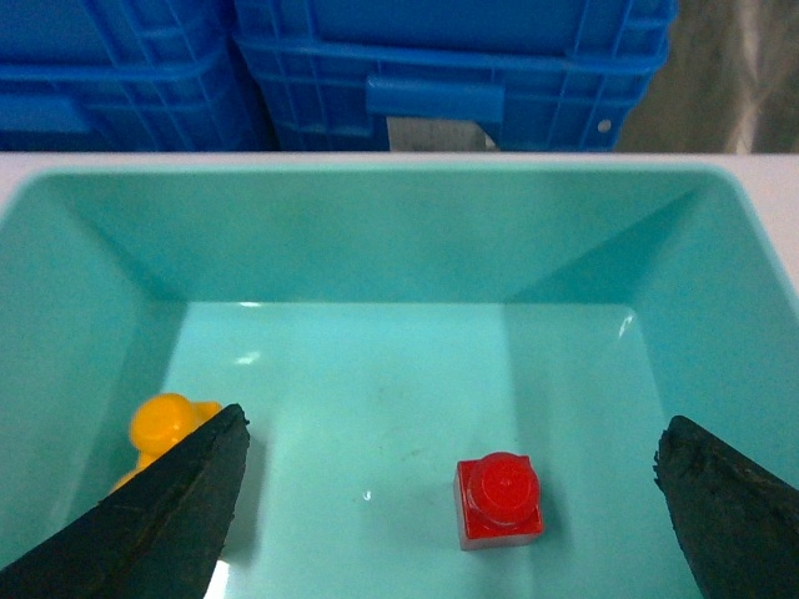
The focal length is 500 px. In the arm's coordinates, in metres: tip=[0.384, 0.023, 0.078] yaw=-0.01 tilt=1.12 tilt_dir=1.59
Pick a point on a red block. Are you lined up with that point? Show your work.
Red block: pixel (499, 501)
Where the gripper would land if lowered vertically: (442, 549)
Gap right in the picture: about 0.020 m
Gap up in the picture: about 0.008 m
Picture right, in the arm's axes = (cos(yaw), sin(yaw)) = (cos(-0.01), sin(-0.01)) = (1.000, -0.010)
Picture up, in the arm's axes = (-sin(yaw), cos(yaw)) = (0.010, 1.000)
Move = gap right * picture right + gap up * picture up = 0.020 * (1.000, -0.010) + 0.008 * (0.010, 1.000) = (0.020, 0.008) m
Target = tip + move = (0.384, 0.023) + (0.020, 0.008) = (0.404, 0.031) m
Length of the move = sqrt(0.020^2 + 0.008^2) = 0.022 m
Lined up (within 0.02 m)? 0.022 >= 0.02, so no
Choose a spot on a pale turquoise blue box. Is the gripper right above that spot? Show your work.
Pale turquoise blue box: pixel (376, 238)
Where the gripper would land if lowered vertically: (442, 549)
Gap right in the picture: about -0.030 m
Gap up in the picture: about 0.133 m
Picture right, in the arm's axes = (cos(yaw), sin(yaw)) = (cos(-0.01), sin(-0.01)) = (1.000, -0.010)
Picture up, in the arm's axes = (-sin(yaw), cos(yaw)) = (0.010, 1.000)
Move = gap right * picture right + gap up * picture up = -0.030 * (1.000, -0.010) + 0.133 * (0.010, 1.000) = (-0.029, 0.133) m
Target = tip + move = (0.384, 0.023) + (-0.029, 0.133) = (0.355, 0.156) m
Length of the move = sqrt((-0.029)^2 + 0.133^2) = 0.136 m
Lined up (within 0.02 m)? 0.136 >= 0.02, so no
